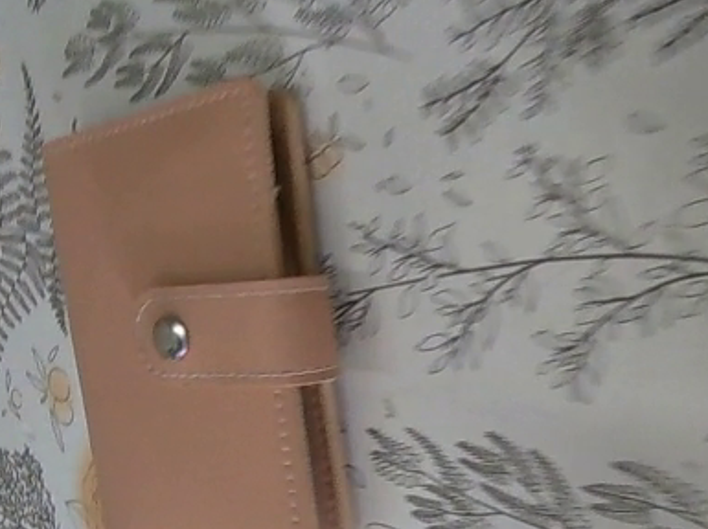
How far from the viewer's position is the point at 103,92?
20.0cm

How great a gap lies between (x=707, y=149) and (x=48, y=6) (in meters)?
0.18

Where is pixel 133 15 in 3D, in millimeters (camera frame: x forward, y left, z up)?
(191, 55, 63)

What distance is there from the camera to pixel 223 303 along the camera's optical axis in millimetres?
148

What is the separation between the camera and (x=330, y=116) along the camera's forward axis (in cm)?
15.7

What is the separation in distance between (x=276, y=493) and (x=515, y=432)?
0.05m

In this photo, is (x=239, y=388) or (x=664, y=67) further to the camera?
(x=239, y=388)

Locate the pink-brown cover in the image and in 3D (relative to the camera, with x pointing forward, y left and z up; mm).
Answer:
(184, 329), at (153, 35, -14)

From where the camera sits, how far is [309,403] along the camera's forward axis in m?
0.15

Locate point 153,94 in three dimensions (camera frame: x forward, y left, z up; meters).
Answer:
(0.188, 0.050, 0.042)

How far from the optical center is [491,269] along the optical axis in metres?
0.14

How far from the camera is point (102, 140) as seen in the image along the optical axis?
0.17 metres

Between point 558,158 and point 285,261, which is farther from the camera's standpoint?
point 285,261

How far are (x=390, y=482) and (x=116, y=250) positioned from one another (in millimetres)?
83

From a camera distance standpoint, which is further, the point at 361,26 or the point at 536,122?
the point at 361,26

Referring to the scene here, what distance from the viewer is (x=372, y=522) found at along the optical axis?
0.16 meters

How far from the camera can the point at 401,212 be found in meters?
0.15

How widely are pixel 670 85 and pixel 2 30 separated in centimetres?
19.3
